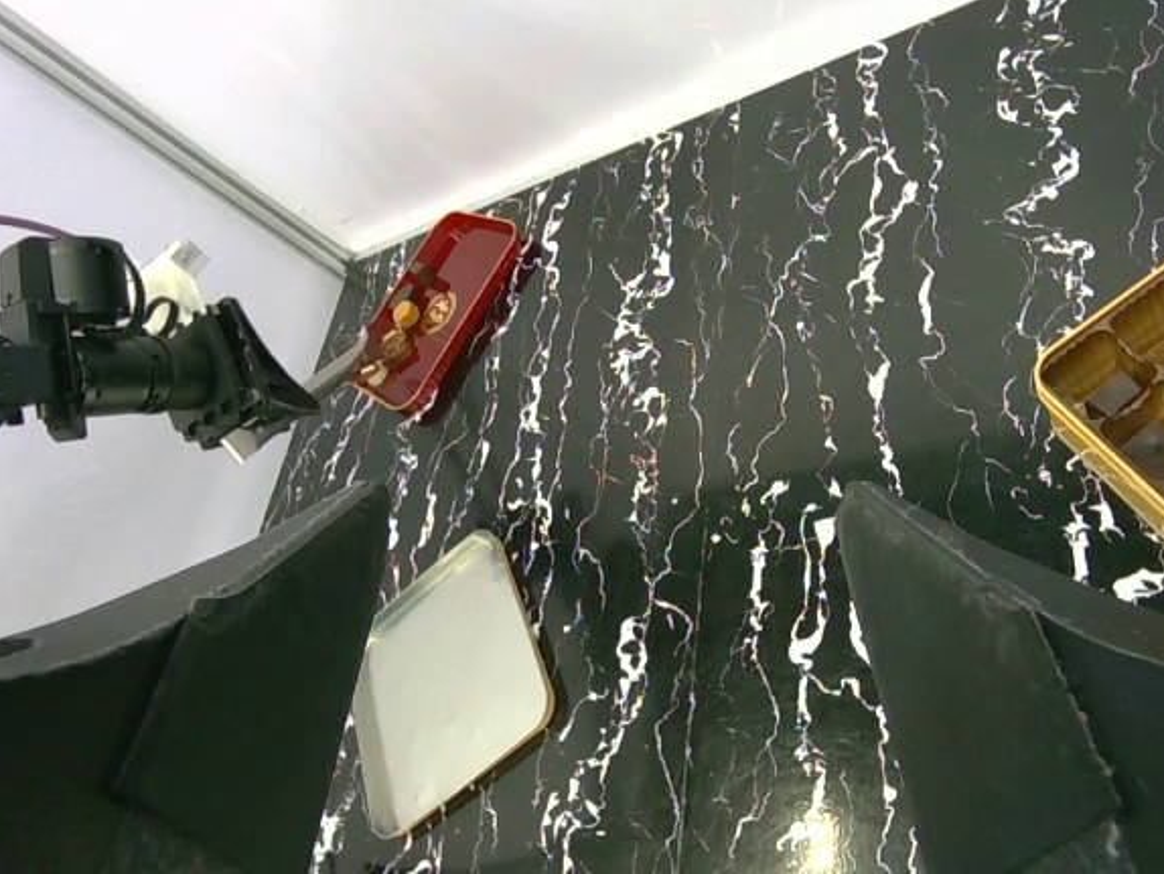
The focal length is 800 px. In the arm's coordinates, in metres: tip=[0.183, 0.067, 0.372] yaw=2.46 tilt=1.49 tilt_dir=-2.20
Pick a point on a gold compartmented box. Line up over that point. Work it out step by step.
Gold compartmented box: pixel (1150, 388)
Where the gripper would land: (1025, 772)
Offset right in the image ≈ 0.117 m
Offset up in the image ≈ 0.167 m
Image right, in the arm's axes = (cos(yaw), sin(yaw)) = (cos(2.46), sin(2.46)) = (-0.777, 0.630)
Image up, in the arm's axes = (-sin(yaw), cos(yaw)) = (-0.630, -0.777)
Move = offset right × image right + offset up × image up = 0.117 × (-0.777, 0.630) + 0.167 × (-0.630, -0.777) = (-0.196, -0.056) m
Target = tip + move = (0.183, 0.067) + (-0.196, -0.056) = (-0.013, 0.011) m
Distance to move = √((-0.196)² + (-0.056)²) = 0.204 m
Lined up before moving (within 0.02 m)? 0.204 ≥ 0.02, so no
